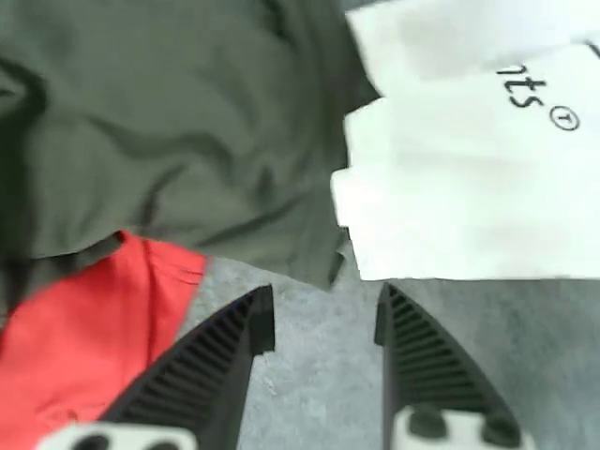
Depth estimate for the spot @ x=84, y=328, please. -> Looks like 19.7 cm.
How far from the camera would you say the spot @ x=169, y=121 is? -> About 20.1 cm from the camera.
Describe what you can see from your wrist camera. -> Two dark gripper fingers point at a grey surface holding a dark grey-green cloth, a bright red cloth and a white papery item with black lettering.
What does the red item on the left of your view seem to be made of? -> It seems to be made of fabric.
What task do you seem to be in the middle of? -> Picking up or sorting items
